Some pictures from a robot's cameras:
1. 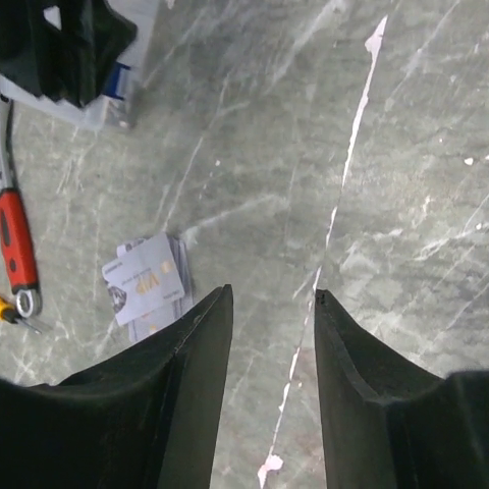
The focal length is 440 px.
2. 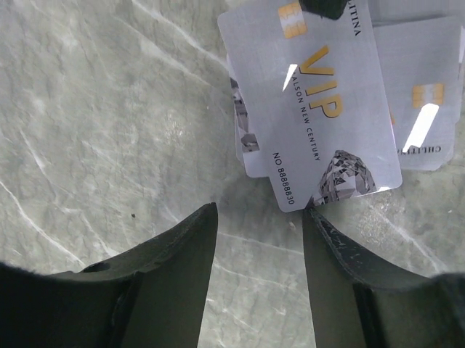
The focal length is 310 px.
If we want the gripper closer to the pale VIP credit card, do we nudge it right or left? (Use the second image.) Right.
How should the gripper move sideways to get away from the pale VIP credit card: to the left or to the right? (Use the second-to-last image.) Right.
